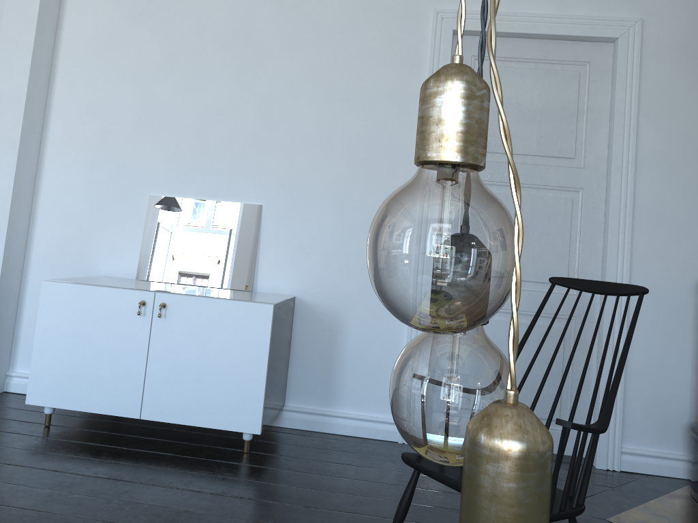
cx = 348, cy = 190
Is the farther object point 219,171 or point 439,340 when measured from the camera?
point 219,171

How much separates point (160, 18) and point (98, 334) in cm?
194

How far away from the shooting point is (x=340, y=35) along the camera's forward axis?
11.8 feet

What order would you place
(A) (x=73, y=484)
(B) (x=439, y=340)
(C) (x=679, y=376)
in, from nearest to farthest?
(B) (x=439, y=340) → (A) (x=73, y=484) → (C) (x=679, y=376)

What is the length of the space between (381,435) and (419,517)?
93 centimetres

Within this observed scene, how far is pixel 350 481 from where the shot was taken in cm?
269

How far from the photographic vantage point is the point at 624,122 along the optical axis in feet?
10.9

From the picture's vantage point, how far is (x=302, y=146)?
139 inches

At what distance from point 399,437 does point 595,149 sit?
6.39 feet

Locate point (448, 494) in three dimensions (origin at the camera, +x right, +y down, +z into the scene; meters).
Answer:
(0.44, 1.34, 2.65)

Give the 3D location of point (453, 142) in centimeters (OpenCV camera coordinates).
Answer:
(5, -2, 28)

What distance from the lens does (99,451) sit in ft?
9.08

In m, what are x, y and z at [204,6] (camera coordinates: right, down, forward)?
(-0.89, -1.13, 3.70)

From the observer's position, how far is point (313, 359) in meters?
3.41

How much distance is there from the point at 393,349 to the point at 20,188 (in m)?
2.38

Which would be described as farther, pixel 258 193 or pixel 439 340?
pixel 258 193

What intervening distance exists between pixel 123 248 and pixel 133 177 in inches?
17.1

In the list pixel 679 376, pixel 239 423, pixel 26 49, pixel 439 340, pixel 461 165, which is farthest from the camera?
pixel 26 49

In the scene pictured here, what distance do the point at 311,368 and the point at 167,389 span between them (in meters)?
0.83

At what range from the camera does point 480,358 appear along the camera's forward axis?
1.09 feet

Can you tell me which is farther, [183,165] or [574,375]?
[183,165]

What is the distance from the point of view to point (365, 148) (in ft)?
11.5

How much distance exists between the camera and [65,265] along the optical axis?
3.62 m
